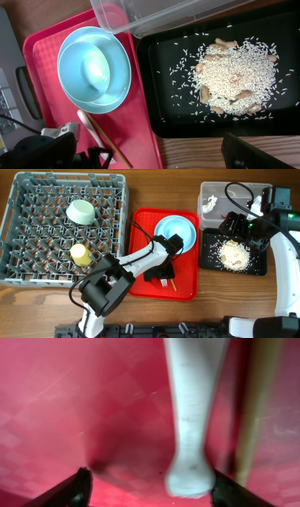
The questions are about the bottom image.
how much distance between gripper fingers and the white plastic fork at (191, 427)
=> 4.6 cm
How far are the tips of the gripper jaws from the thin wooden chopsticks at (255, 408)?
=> 6.8 cm
